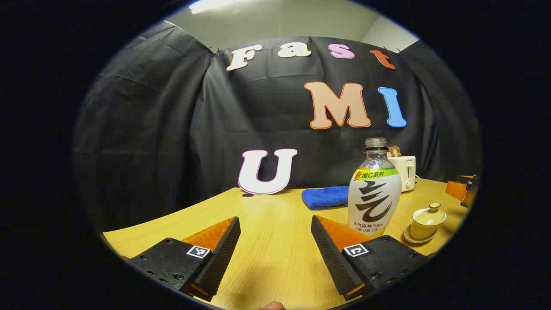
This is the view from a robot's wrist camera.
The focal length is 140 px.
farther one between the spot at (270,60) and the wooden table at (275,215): the spot at (270,60)
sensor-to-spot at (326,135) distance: 695 millimeters
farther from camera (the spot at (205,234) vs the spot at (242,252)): the spot at (242,252)
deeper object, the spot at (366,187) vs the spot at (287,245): the spot at (287,245)
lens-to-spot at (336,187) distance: 565 millimeters
